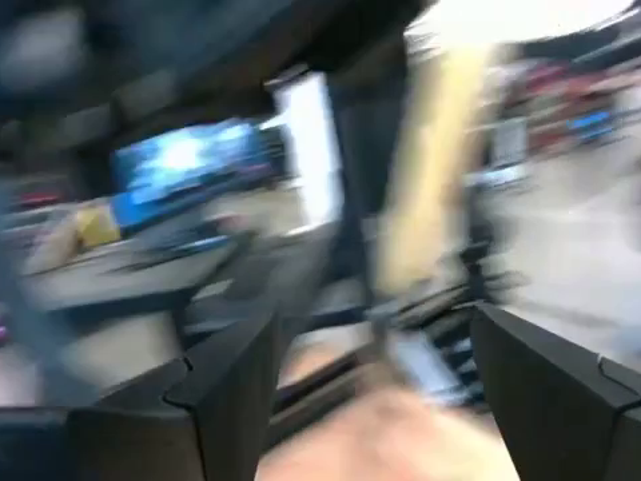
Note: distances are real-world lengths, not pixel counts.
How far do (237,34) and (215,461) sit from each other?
75mm

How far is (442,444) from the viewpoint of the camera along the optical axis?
46.5 cm

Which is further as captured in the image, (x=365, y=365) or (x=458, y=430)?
(x=365, y=365)

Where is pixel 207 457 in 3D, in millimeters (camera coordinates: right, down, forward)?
(-16, 32, 63)

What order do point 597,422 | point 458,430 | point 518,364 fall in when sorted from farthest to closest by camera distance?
1. point 458,430
2. point 518,364
3. point 597,422

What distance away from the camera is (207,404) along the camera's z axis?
63 mm

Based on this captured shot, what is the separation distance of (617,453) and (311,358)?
64.2cm

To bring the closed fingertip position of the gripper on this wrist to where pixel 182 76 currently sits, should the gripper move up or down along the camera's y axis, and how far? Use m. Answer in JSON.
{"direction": "up", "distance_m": 0.052}

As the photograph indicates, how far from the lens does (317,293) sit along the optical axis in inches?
20.83

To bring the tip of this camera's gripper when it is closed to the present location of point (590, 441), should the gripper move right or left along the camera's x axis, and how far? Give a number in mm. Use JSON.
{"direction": "right", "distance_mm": 25}

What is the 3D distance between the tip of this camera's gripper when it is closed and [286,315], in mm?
409

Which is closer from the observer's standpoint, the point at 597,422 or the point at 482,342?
the point at 597,422

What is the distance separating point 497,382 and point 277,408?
0.52m

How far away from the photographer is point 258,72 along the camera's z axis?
93mm

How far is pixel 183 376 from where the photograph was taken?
6.8cm

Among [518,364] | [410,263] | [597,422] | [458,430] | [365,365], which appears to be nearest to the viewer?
[597,422]

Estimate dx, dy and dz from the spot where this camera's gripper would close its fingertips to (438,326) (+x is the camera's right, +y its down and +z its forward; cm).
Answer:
(17.7, 11.9, 58.2)

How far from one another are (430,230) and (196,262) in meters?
0.82

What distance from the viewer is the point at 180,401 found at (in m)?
0.06

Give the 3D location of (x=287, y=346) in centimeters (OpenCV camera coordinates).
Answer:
(-3.8, 12.5, 51.0)

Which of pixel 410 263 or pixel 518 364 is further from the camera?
pixel 410 263

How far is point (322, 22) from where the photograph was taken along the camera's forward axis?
87mm

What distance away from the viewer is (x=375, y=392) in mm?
579

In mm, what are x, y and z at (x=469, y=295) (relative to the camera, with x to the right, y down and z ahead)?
(252, 94, 721)

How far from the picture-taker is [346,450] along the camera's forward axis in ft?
1.59

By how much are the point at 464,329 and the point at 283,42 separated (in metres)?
0.67
